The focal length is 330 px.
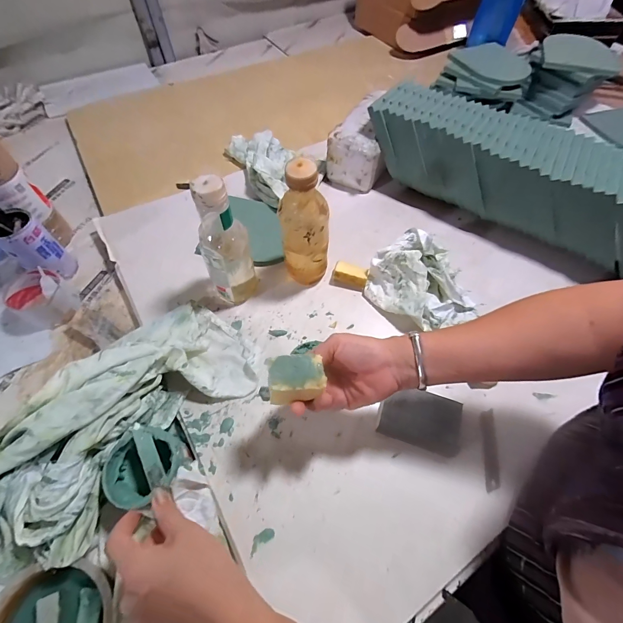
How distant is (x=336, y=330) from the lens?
1.691 ft

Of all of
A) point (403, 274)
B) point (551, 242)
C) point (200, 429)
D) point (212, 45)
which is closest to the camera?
point (200, 429)

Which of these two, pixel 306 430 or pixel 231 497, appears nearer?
pixel 231 497

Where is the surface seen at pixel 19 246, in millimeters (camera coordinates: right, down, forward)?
(-446, -100, 501)

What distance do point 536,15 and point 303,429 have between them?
1573 millimetres

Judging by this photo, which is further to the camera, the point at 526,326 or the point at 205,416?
the point at 205,416

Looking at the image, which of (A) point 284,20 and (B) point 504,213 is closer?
(B) point 504,213

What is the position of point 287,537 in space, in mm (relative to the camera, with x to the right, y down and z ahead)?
(-27, 253, 367)

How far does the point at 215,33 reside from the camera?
1.084m

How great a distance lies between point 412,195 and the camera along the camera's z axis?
663 mm

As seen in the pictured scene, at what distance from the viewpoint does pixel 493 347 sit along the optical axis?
0.318 m

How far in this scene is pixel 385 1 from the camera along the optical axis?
3.429 feet

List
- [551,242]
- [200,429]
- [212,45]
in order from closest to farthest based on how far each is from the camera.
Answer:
[200,429] → [551,242] → [212,45]

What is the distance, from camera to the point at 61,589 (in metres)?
0.356

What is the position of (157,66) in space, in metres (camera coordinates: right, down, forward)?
(-0.489, -0.779, 1.044)

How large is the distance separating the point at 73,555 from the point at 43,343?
31.8cm

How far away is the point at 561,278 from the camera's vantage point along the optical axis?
1.843ft

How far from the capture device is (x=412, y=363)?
33.4cm

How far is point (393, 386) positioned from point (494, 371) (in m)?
0.096

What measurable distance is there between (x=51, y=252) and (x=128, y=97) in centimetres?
61.2

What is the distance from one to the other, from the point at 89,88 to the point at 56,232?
62.2cm

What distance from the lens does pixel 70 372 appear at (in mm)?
398

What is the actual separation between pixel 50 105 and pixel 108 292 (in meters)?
0.723
